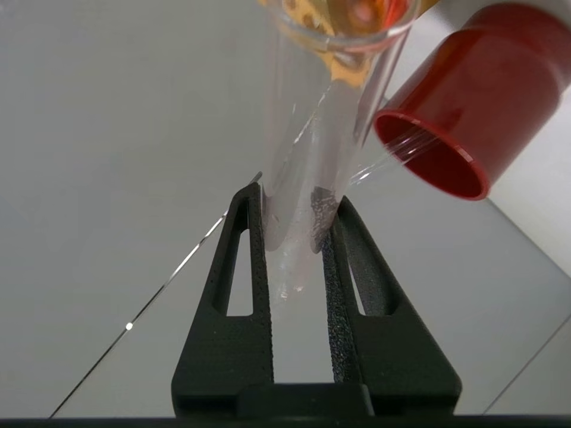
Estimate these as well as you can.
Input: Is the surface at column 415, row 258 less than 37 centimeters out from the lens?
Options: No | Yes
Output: No
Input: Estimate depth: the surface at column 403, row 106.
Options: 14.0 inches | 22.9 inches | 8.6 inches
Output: 8.6 inches
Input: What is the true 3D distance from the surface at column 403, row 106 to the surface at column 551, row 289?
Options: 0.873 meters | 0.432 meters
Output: 0.432 meters
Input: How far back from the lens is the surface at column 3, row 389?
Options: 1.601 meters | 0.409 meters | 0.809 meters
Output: 0.409 meters
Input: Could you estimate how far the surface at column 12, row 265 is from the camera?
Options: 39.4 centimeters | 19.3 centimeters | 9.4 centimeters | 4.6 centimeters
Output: 39.4 centimeters
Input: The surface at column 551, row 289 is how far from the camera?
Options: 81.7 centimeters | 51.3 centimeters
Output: 51.3 centimeters
